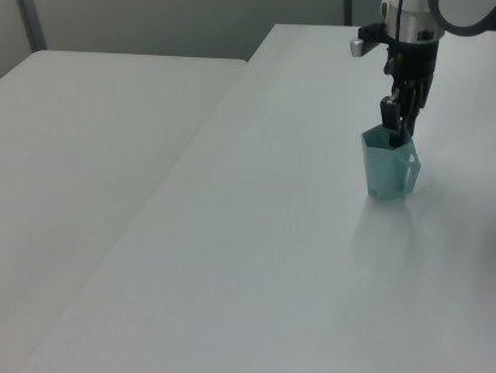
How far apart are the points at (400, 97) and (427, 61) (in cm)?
7.0
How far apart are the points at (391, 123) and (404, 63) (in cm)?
9.9
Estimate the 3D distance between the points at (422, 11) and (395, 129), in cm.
20.3
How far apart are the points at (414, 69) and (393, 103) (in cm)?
5.9
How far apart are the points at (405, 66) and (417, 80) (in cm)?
5.9
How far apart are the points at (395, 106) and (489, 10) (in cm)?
23.2
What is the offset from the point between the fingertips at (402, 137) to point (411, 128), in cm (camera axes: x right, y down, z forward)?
1.7, -1.7, 0.2
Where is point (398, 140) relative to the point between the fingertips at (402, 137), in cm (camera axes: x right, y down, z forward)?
-1.2, 0.7, -2.8
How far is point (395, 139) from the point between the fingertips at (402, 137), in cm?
3.6
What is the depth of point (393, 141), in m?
1.22
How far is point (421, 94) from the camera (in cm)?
119.4
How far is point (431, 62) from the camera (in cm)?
112.8
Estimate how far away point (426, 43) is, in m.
1.09
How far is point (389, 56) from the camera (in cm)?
114.6
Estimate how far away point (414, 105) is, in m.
1.23
